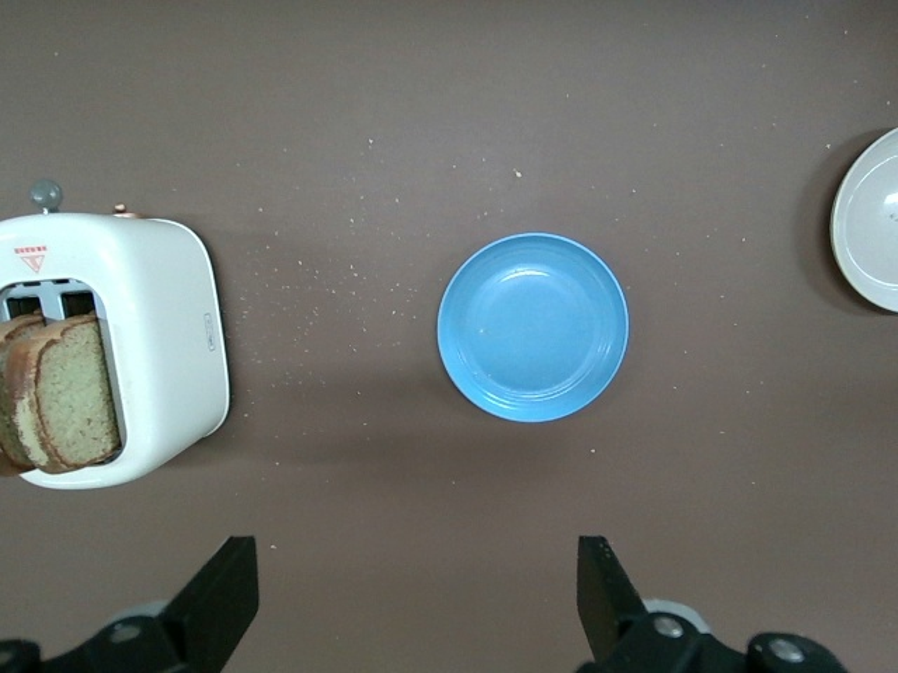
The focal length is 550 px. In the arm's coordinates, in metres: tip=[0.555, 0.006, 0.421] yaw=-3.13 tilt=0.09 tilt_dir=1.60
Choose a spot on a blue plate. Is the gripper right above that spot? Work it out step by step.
Blue plate: at (531, 323)
Going straight down, the gripper lands at: (443, 333)
Error right in the image ~ 0.093 m
Error up in the image ~ 0.007 m
Image right, in the arm's axes = (cos(yaw), sin(yaw)) = (cos(-3.13), sin(-3.13)) = (-1.000, -0.012)
Image up, in the arm's axes = (-sin(yaw), cos(yaw)) = (0.012, -1.000)
Move = error right * image right + error up * image up = 0.093 * (-1.000, -0.012) + 0.007 * (0.012, -1.000) = (-0.093, -0.008) m
Target = tip + move = (0.555, 0.006) + (-0.093, -0.008) = (0.462, -0.002) m
Length of the move = sqrt((-0.093)**2 + (-0.008)**2) = 0.093 m
Lined up (within 0.02 m)? 0.093 >= 0.02, so no
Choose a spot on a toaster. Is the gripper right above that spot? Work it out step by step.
Toaster: at (138, 272)
Going straight down, the gripper lands at: (443, 333)
Error right in the image ~ -0.239 m
Error up in the image ~ 0.075 m
Image right, in the arm's axes = (cos(yaw), sin(yaw)) = (cos(-3.13), sin(-3.13)) = (-1.000, -0.012)
Image up, in the arm's axes = (-sin(yaw), cos(yaw)) = (0.012, -1.000)
Move = error right * image right + error up * image up = -0.239 * (-1.000, -0.012) + 0.075 * (0.012, -1.000) = (0.240, -0.072) m
Target = tip + move = (0.555, 0.006) + (0.240, -0.072) = (0.795, -0.066) m
Length of the move = sqrt(0.240**2 + (-0.072)**2) = 0.251 m
Lined up (within 0.02 m)? 0.251 >= 0.02, so no
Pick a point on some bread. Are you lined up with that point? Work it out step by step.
Bread: at (58, 377)
Going straight down, the gripper lands at: (443, 333)
Error right in the image ~ -0.266 m
Error up in the image ~ 0.006 m (measured parallel to the ground, though from here the point appears below the landing spot)
Image right, in the arm's axes = (cos(yaw), sin(yaw)) = (cos(-3.13), sin(-3.13)) = (-1.000, -0.012)
Image up, in the arm's axes = (-sin(yaw), cos(yaw)) = (0.012, -1.000)
Move = error right * image right + error up * image up = -0.266 * (-1.000, -0.012) + 0.006 * (0.012, -1.000) = (0.266, -0.003) m
Target = tip + move = (0.555, 0.006) + (0.266, -0.003) = (0.821, 0.003) m
Length of the move = sqrt(0.266**2 + (-0.003)**2) = 0.266 m
Lined up (within 0.02 m)? 0.266 >= 0.02, so no
